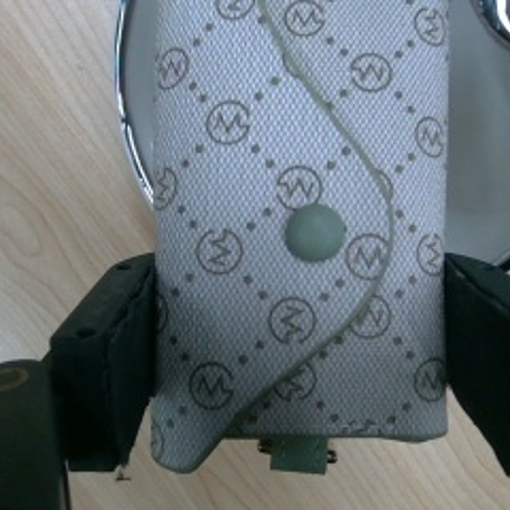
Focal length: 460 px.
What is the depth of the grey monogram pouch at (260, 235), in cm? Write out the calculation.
Physical size ≈ 5.3 cm
Edges: (158, 235), (440, 235)
Size in the image = 440 − 158 = 282 px
Distance = focal length × physical size ÷ size in the image = 460 × 5.3 ÷ 282 = 8.6 cm
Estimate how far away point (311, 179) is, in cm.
8.4
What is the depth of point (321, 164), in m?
0.084
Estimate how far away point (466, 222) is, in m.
0.151
